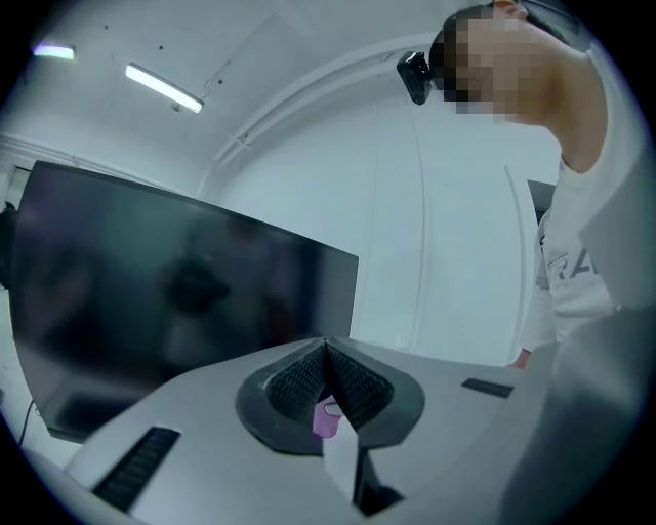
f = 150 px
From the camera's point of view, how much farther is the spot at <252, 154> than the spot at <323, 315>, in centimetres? That's about 195.0 cm.
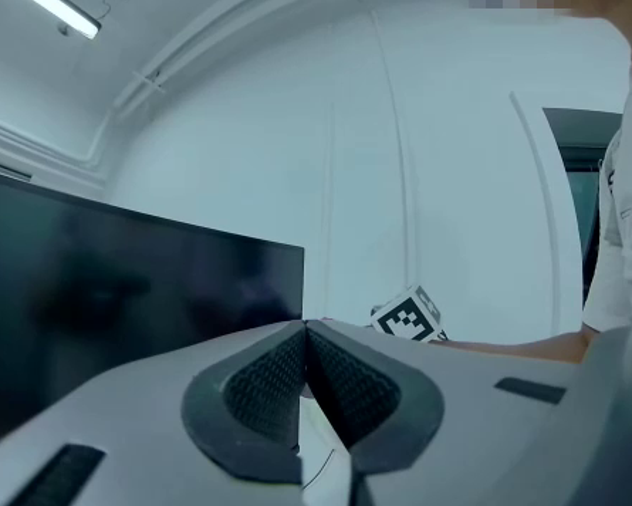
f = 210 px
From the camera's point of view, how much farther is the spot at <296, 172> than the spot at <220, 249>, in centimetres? That's about 74.4 cm.
